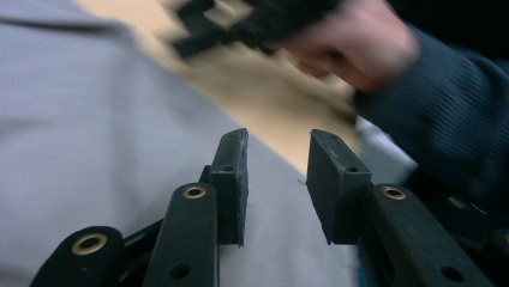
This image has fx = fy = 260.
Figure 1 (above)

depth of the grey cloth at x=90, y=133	18 cm.
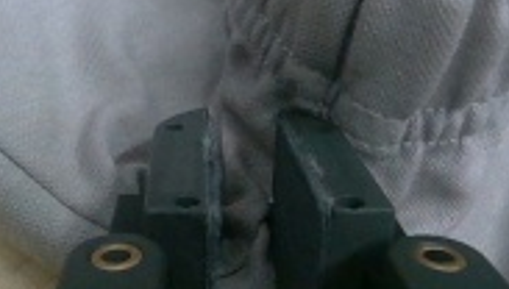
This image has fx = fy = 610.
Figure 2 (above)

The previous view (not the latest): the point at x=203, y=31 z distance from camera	18 cm.
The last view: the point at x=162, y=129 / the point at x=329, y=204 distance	3 cm.
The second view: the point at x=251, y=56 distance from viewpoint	11 cm.
